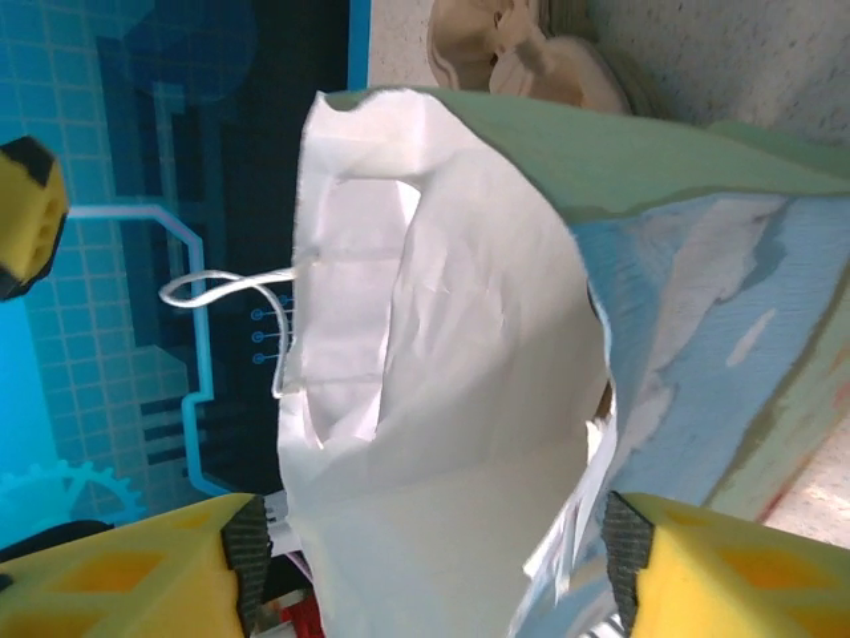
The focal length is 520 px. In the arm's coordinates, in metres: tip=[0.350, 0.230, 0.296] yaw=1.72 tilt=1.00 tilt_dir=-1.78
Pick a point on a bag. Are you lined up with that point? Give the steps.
Bag: pixel (444, 375)
Going straight down, the gripper lands at: (774, 392)
Gap right in the picture ≈ -0.147 m
Gap up in the picture ≈ -0.020 m, after correcting for the viewing angle (in raw pixels, the point is above the landing spot)
Picture right, in the arm's axes = (cos(yaw), sin(yaw)) = (cos(1.72), sin(1.72)) = (-0.149, 0.989)
Picture up, in the arm's axes = (-sin(yaw), cos(yaw)) = (-0.989, -0.149)
Move = gap right * picture right + gap up * picture up = -0.147 * (-0.149, 0.989) + (-0.020) * (-0.989, -0.149) = (0.042, -0.142) m
Goal = tip + move = (0.350, 0.230) + (0.042, -0.142) = (0.392, 0.088) m
Length of the move = sqrt(0.042^2 + (-0.142)^2) = 0.148 m
Lined up (within 0.02 m)? 0.148 >= 0.02, so no
